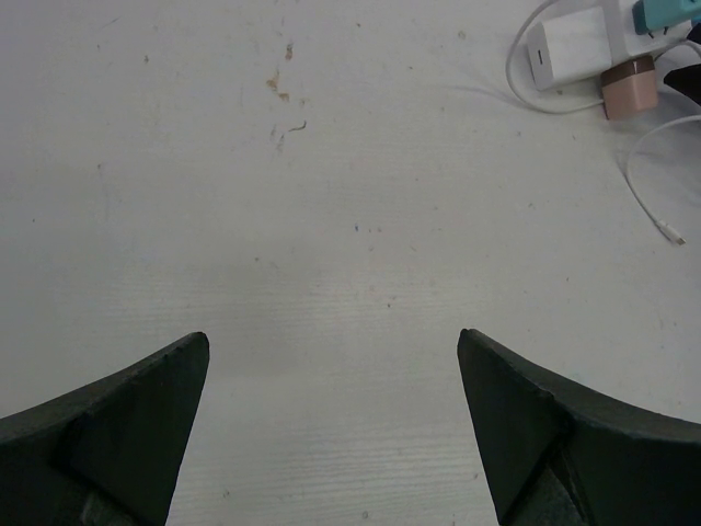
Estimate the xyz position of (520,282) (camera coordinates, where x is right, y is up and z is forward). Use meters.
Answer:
(0.134, -0.013, 0.350)

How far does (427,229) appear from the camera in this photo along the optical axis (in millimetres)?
339

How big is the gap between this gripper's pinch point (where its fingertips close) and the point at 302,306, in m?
0.158

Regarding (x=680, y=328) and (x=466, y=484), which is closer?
(x=466, y=484)

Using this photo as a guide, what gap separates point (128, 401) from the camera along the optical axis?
0.308 ft

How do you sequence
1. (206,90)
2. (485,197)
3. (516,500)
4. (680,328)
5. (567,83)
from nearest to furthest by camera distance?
(516,500), (206,90), (485,197), (680,328), (567,83)

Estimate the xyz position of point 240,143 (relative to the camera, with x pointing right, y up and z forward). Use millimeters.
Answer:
(-87, 92, 316)

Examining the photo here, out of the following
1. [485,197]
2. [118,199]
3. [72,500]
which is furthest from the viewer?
[485,197]

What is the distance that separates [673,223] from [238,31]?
16.86 inches

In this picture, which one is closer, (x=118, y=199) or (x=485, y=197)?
(x=118, y=199)

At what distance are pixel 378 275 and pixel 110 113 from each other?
0.223 meters

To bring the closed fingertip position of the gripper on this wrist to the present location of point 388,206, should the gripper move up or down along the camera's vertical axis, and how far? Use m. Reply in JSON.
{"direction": "up", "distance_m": 0.071}

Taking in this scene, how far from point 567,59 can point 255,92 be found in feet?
0.900

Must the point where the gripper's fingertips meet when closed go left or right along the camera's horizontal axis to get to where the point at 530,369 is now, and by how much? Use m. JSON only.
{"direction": "right", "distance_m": 0.051}

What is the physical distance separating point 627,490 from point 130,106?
0.347m

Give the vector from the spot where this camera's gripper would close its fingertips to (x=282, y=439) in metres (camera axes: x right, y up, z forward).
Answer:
(-0.042, -0.091, 0.134)

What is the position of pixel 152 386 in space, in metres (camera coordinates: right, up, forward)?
(-0.051, -0.030, 0.106)

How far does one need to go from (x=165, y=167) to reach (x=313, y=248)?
0.389 feet

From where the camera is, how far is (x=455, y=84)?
374 millimetres

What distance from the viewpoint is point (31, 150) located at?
0.921ft

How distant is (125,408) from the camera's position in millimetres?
93

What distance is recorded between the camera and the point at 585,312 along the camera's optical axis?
0.360 meters

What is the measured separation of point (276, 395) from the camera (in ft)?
0.942

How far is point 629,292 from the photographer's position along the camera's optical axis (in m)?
0.376

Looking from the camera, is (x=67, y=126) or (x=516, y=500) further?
(x=67, y=126)

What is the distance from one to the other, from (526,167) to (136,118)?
1.037 feet

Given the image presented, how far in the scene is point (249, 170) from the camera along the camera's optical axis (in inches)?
12.35
